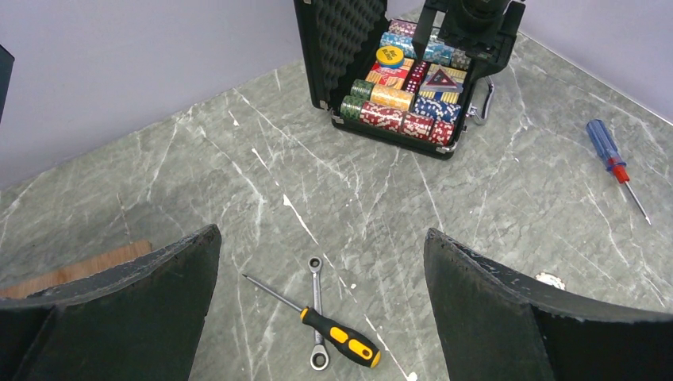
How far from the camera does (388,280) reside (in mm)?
449

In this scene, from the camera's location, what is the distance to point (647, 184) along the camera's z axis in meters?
0.505

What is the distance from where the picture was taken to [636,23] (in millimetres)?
580

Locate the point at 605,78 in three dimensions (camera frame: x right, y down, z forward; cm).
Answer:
(52.8, -22.2, 66.3)

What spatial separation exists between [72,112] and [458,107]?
0.618m

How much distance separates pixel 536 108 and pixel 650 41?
213mm

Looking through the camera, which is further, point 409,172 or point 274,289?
point 409,172

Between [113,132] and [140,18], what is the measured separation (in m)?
0.212

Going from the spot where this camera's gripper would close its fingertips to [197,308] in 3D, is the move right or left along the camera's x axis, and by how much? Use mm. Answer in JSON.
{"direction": "left", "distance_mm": 43}

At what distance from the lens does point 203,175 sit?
1.817ft

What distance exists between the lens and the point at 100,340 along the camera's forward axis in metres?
0.072

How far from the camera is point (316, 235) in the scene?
0.489 metres

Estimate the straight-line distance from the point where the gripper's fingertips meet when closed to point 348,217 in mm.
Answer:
354

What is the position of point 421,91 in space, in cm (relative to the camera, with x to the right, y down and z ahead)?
(14.7, -17.4, 59.0)

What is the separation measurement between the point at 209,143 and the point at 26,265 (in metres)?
0.313

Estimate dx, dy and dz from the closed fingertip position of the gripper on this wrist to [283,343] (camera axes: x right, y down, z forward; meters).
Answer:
(-0.057, 0.165, 0.265)

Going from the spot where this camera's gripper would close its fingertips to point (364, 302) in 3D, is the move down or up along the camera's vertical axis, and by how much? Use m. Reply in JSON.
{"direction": "down", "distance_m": 0.123}

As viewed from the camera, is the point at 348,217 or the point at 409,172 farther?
the point at 409,172

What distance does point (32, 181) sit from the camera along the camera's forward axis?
566 mm

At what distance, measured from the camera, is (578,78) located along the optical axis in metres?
0.630

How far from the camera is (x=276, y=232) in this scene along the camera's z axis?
0.494m

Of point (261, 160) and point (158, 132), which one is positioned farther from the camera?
point (158, 132)

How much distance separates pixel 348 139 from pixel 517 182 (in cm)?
27.2

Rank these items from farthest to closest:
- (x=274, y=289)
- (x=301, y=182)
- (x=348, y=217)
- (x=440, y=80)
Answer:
(x=440, y=80) > (x=301, y=182) > (x=348, y=217) > (x=274, y=289)

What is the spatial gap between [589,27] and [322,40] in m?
0.535

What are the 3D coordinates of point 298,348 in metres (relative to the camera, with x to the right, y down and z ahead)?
(-0.045, 0.187, 0.411)

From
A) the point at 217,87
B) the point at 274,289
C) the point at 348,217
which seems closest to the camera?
the point at 274,289
